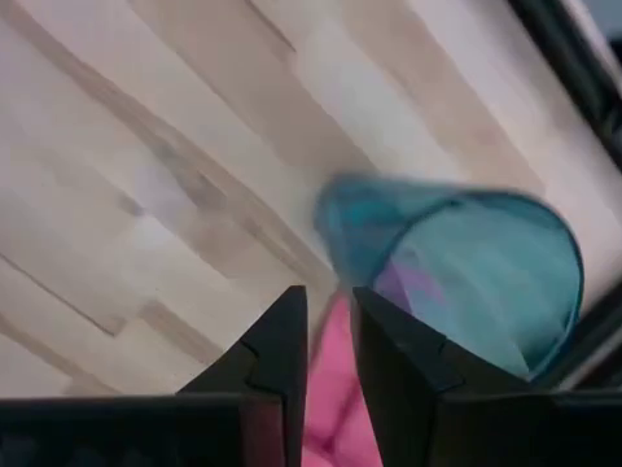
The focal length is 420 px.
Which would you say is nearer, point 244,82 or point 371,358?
point 371,358

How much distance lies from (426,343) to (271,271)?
9.37 inches

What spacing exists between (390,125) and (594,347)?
26.8 cm

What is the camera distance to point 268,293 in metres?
0.31

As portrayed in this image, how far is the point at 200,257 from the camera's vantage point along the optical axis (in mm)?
296

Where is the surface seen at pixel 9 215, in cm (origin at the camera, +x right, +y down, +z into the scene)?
(-19.5, -1.1, 26.7)

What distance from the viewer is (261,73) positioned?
27.3cm

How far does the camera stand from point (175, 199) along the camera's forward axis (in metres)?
0.28

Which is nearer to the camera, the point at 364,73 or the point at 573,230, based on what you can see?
the point at 364,73

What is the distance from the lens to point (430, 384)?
0.06 m

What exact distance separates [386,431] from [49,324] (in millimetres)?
286

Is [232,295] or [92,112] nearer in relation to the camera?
[92,112]

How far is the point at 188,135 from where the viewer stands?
274 mm

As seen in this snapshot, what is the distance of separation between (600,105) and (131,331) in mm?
372

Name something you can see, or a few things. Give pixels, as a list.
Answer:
- tumbler [468,280]

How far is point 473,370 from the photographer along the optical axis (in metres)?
0.07

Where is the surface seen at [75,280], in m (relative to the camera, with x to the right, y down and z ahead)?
(-0.162, 0.032, 0.285)

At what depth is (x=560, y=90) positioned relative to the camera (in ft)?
1.02
